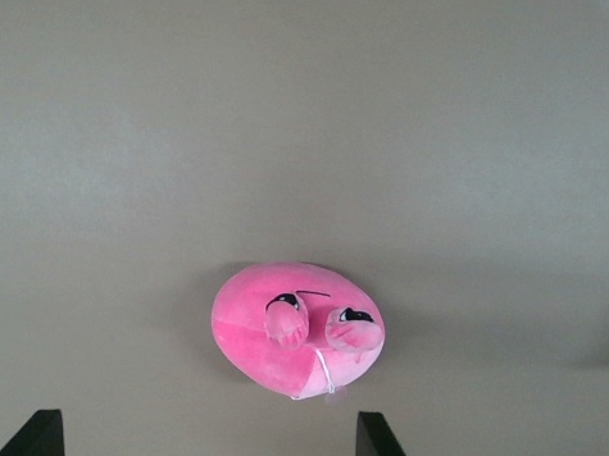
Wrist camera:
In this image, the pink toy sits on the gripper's right.
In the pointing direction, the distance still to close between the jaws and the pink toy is 284 millimeters.
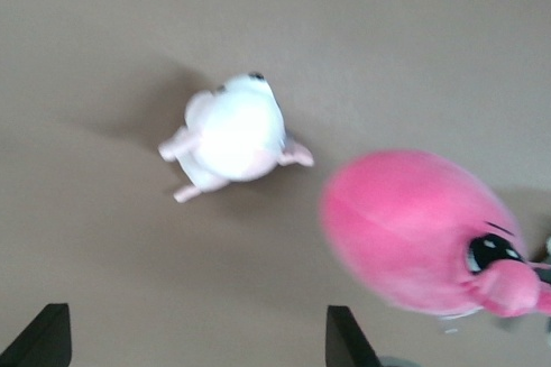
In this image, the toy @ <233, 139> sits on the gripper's right.
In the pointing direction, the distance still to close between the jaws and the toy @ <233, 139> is 266 millimeters.
